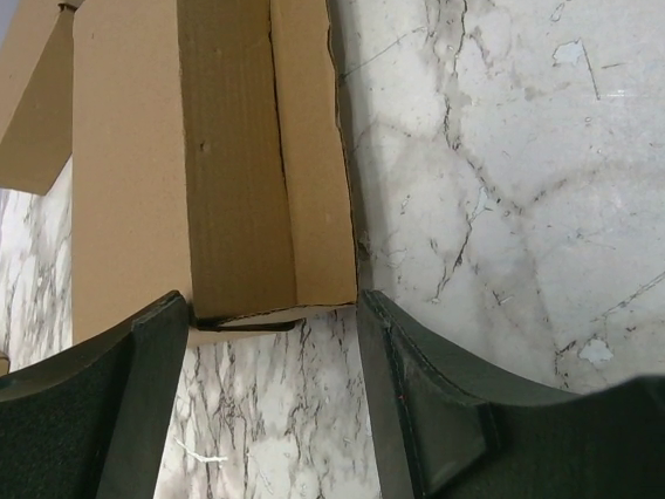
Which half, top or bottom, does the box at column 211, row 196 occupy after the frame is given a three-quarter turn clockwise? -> bottom
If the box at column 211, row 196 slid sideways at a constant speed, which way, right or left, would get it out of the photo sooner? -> left
